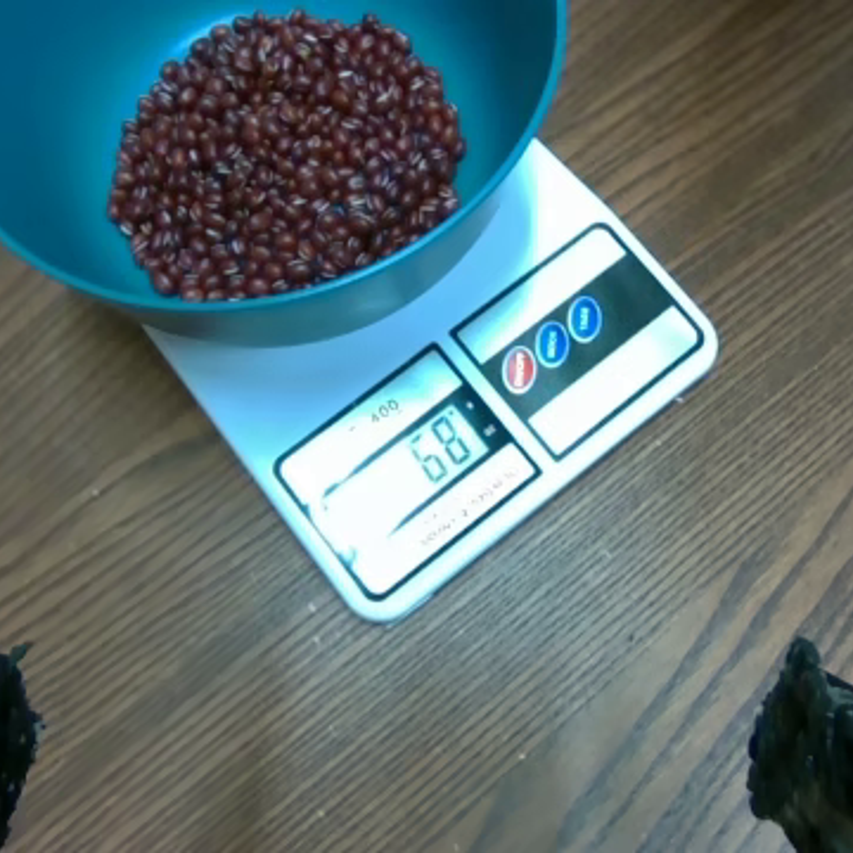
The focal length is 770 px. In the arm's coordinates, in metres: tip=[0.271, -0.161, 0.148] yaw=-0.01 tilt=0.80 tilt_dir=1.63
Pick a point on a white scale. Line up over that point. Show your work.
White scale: pixel (413, 427)
Spot straight below the gripper: (435, 700)
Offset right in the image ≈ -0.007 m
Offset up in the image ≈ 0.084 m
Image right, in the arm's axes = (cos(yaw), sin(yaw)) = (cos(-0.01), sin(-0.01)) = (1.000, -0.010)
Image up, in the arm's axes = (-sin(yaw), cos(yaw)) = (0.010, 1.000)
Move = offset right × image right + offset up × image up = -0.007 × (1.000, -0.010) + 0.084 × (0.010, 1.000) = (-0.006, 0.084) m
Goal = tip + move = (0.271, -0.161) + (-0.006, 0.084) = (0.265, -0.077) m
Length of the move = √((-0.006)² + 0.084²) = 0.084 m
Lined up already (within 0.02 m)? 0.084 ≥ 0.02, so no
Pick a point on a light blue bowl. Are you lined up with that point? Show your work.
Light blue bowl: pixel (43, 62)
Spot straight below the gripper: (435, 700)
Offset right in the image ≈ -0.119 m
Offset up in the image ≈ 0.183 m
Image right, in the arm's axes = (cos(yaw), sin(yaw)) = (cos(-0.01), sin(-0.01)) = (1.000, -0.010)
Image up, in the arm's axes = (-sin(yaw), cos(yaw)) = (0.010, 1.000)
Move = offset right × image right + offset up × image up = -0.119 × (1.000, -0.010) + 0.183 × (0.010, 1.000) = (-0.117, 0.184) m
Goal = tip + move = (0.271, -0.161) + (-0.117, 0.184) = (0.154, 0.023) m
Length of the move = √((-0.117)² + 0.184²) = 0.218 m
Lined up (within 0.02 m)? 0.218 ≥ 0.02, so no
